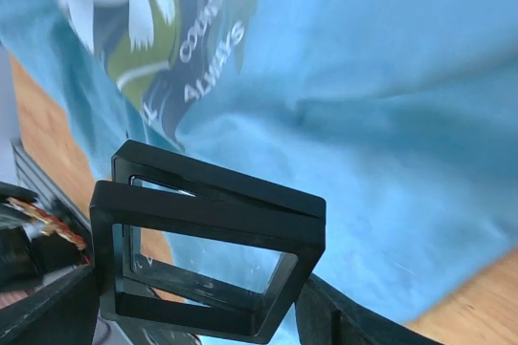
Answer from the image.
With the camera turning leftward, would whatever is at the centre of the current view leave the shot later or earlier than the cloth at pixel x=427, y=110? later
To shove the cloth at pixel x=427, y=110 toward the middle of the image, which side of it do you press on, left or right? right
